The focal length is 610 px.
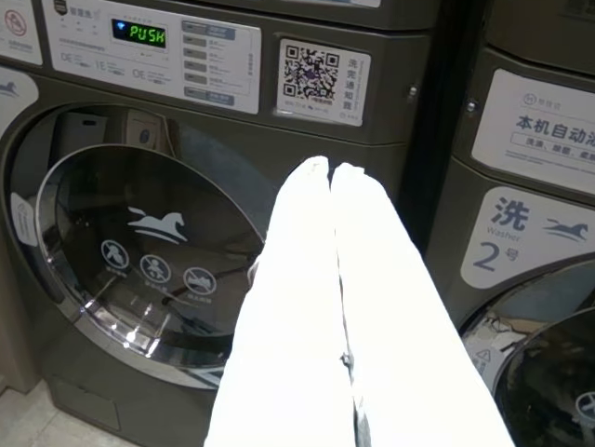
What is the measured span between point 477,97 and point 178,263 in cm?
51.8

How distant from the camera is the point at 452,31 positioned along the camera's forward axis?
0.65 m

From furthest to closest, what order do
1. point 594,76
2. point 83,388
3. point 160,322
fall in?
point 83,388
point 160,322
point 594,76

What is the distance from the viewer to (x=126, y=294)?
1.04m

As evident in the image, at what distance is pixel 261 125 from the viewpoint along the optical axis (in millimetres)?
728

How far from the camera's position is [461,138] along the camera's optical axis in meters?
0.68

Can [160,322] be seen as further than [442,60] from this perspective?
Yes

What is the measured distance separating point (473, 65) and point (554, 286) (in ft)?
0.91

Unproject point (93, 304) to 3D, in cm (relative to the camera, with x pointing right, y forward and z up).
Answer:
(-37.0, 107.9, -14.4)

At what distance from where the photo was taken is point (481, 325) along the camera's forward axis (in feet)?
2.61

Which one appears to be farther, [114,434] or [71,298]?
[114,434]

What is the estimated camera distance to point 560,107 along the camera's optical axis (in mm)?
597

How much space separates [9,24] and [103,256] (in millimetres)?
394

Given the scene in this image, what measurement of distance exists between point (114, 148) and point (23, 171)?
196 millimetres

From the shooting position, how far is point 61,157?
0.88 m

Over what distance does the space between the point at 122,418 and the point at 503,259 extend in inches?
35.69

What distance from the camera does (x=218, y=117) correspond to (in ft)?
2.43

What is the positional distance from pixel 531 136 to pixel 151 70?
1.430 ft

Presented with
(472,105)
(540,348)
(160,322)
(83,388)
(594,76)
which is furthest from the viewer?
(83,388)

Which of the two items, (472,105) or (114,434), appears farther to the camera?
(114,434)

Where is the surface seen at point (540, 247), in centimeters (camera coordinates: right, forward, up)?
(27.1, 69.3, -2.6)

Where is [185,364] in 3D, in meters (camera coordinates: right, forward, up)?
(-0.201, 1.069, -0.248)

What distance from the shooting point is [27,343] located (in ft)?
4.29
